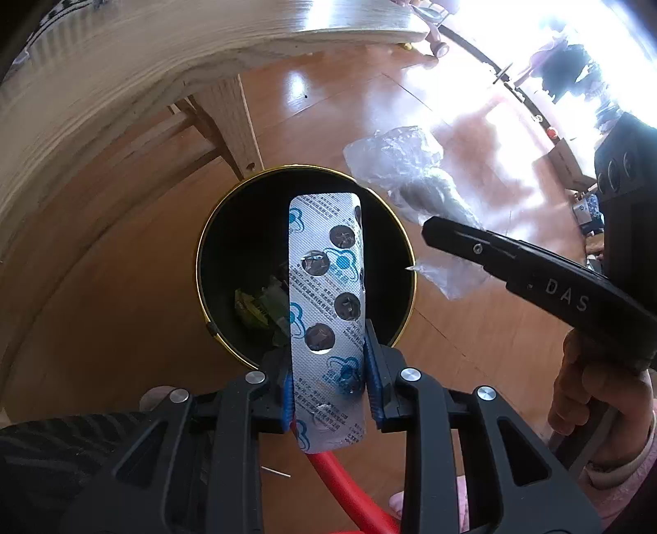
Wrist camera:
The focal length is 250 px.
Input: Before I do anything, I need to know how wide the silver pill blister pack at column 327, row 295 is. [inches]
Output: 1.2 in
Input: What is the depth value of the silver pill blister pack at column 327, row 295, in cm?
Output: 10.3 cm
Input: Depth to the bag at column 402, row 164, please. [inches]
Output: 6.4 in
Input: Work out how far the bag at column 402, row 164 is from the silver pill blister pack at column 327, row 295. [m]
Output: 0.114 m
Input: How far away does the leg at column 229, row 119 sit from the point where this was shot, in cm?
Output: 21.6 cm
